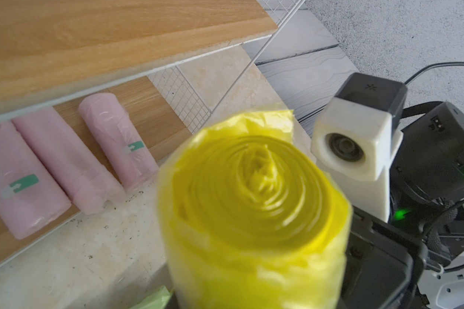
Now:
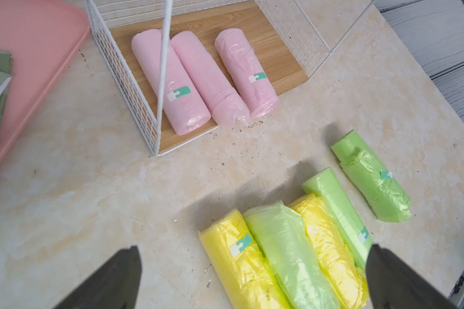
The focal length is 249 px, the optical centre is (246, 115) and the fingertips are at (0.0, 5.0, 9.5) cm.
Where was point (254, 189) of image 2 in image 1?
[133, 277]
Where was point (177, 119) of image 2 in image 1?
[16, 220]
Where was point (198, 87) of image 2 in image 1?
[52, 171]
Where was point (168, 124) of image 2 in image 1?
[2, 227]
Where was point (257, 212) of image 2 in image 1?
out of view
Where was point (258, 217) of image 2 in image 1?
out of view
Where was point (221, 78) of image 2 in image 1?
[86, 155]
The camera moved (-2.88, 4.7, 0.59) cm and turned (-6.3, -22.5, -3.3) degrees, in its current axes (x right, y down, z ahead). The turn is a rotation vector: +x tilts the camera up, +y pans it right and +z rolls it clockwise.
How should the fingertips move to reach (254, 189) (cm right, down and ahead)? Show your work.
Match in image 1: (133, 277)
Lens distortion: small, but non-square pixels can throw off triangulation
Estimated depth: about 34.5 cm
Right of the camera: about 1.0 cm
Down from the camera: about 9.6 cm
Offset = (right, down, depth) - fingertips = (1.0, 9.6, 34.5) - (0.0, 5.0, 9.5) = (1.0, 4.6, 25.0) cm
Would the fingertips close on that exact spot? no
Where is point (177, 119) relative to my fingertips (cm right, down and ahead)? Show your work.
Match in image 1: (16, 220)
Lens distortion: small, but non-square pixels can throw off triangulation
Estimated depth: about 29.5 cm
Right of the camera = (x - centre x) * depth / focal length = (177 - 246) * 29.5 / 249 = -8.2 cm
Down from the camera = (y - centre y) * depth / focal length = (119 - 115) * 29.5 / 249 = 0.5 cm
Offset = (right, down, depth) - fingertips = (-8.2, 0.5, 29.5) - (0.0, 5.0, 9.5) = (-8.2, -4.5, 20.0) cm
Would the fingertips close on that exact spot? no
